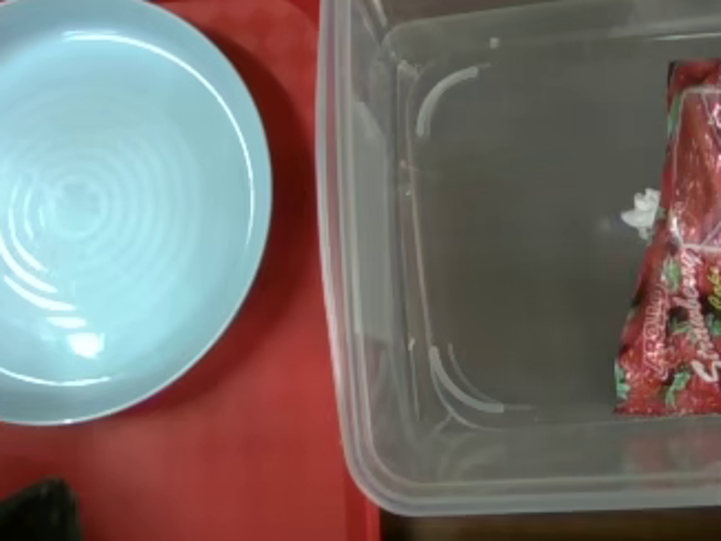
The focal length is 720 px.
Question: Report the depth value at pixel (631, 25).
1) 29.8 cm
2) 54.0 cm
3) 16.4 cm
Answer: 1

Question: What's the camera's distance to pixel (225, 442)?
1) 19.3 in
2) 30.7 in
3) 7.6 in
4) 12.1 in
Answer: 4

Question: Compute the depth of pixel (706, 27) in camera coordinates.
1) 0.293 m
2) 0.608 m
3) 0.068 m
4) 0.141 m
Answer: 1

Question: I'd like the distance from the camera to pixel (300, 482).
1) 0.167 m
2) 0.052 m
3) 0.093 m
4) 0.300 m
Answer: 4

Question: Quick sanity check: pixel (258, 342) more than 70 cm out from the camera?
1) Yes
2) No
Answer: 2

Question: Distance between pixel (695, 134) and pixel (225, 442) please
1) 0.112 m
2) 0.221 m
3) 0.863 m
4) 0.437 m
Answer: 2

